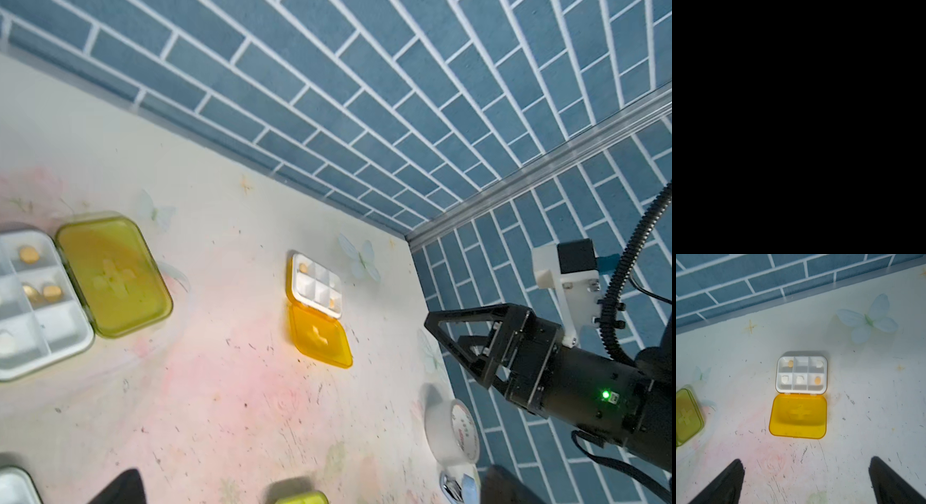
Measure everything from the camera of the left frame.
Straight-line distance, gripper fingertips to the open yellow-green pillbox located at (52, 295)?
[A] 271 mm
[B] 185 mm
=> [A] 271 mm
